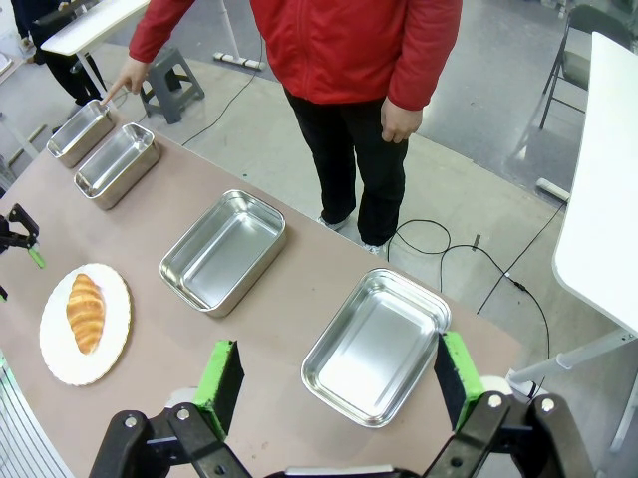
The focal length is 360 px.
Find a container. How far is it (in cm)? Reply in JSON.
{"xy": [366, 362], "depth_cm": 46.6}
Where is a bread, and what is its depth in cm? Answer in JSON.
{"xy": [85, 308], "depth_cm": 49.6}
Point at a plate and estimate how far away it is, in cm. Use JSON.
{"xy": [74, 367], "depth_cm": 48.2}
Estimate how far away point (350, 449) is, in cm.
41.1
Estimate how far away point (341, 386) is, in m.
0.454
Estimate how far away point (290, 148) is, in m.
1.898
